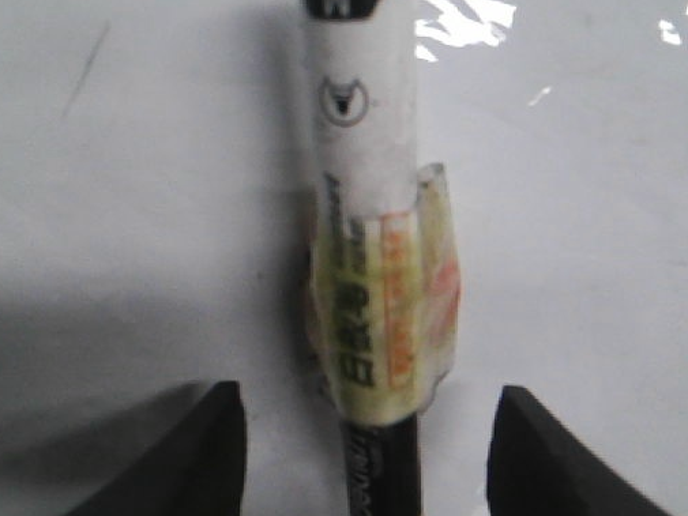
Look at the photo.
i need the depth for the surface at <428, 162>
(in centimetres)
11.8 cm
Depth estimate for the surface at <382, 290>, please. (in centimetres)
9.5 cm
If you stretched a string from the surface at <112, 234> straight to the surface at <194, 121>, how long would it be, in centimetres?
2.4 cm
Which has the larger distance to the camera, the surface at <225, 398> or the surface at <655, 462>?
the surface at <655, 462>
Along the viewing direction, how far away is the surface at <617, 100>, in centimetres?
12.2 cm
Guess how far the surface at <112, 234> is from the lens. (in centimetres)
11.6 cm
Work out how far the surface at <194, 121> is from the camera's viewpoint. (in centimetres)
11.0 cm
